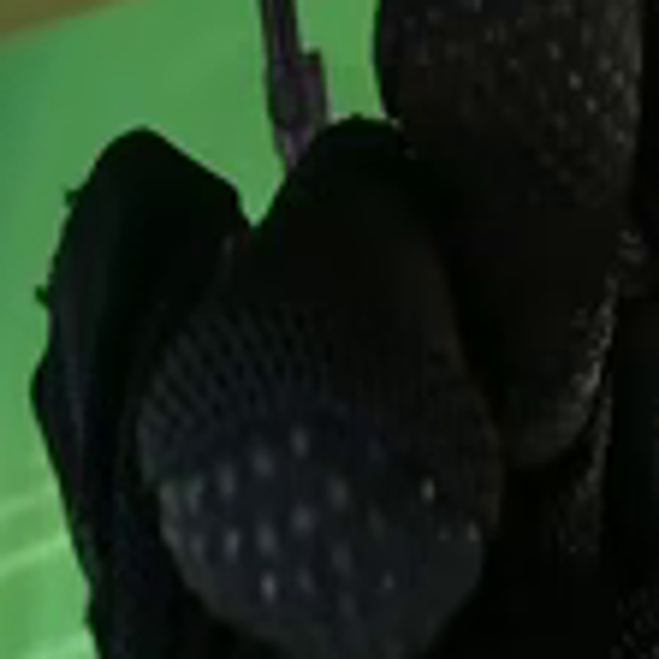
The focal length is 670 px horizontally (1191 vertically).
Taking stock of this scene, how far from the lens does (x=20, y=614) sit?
4.436ft

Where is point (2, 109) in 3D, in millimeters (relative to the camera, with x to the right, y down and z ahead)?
(-575, -225, 1278)

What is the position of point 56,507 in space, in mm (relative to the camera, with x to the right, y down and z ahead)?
(-488, 177, 1335)

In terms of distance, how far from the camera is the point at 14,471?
4.359ft

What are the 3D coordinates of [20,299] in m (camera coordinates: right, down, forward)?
(-0.544, -0.035, 1.298)

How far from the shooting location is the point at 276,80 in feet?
1.36

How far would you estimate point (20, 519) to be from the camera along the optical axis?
1.34 m

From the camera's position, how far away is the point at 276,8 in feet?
1.36

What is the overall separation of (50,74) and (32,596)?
1.760 feet

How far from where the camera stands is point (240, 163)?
124.9 centimetres

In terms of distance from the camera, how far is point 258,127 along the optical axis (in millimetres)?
1240

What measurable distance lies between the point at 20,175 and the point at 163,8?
0.993 ft

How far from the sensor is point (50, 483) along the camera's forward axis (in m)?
1.33

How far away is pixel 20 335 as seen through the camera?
1304 millimetres
